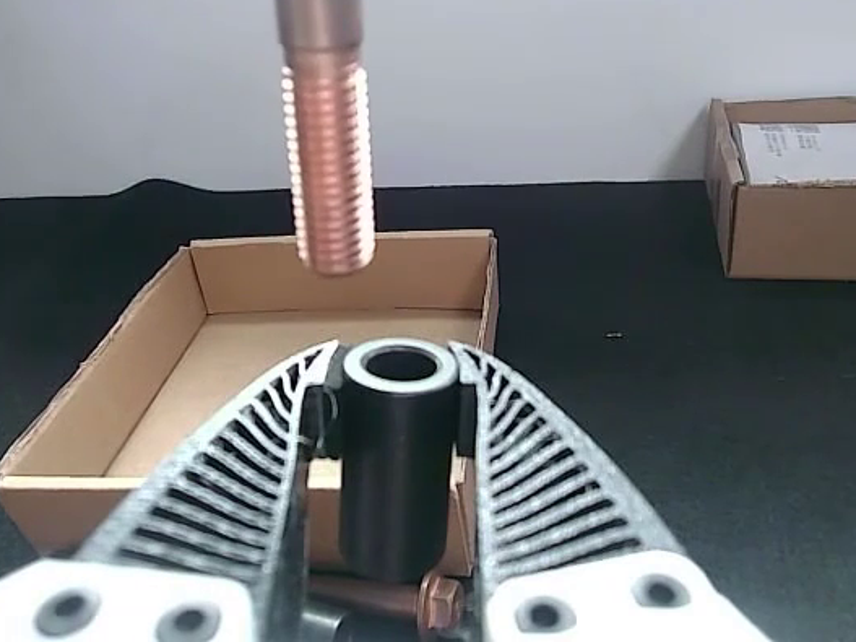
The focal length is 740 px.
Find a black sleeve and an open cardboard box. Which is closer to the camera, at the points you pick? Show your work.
Black sleeve: at (393, 472), depth ≈ 11.8 cm
Open cardboard box: at (64, 511), depth ≈ 25.4 cm
Compare the depths: 11.8 < 25.4
Answer: black sleeve
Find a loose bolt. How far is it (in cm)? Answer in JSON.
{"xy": [387, 603], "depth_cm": 23.1}
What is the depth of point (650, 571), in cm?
7.8
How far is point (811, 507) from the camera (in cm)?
24.8
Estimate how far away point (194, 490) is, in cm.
9.1
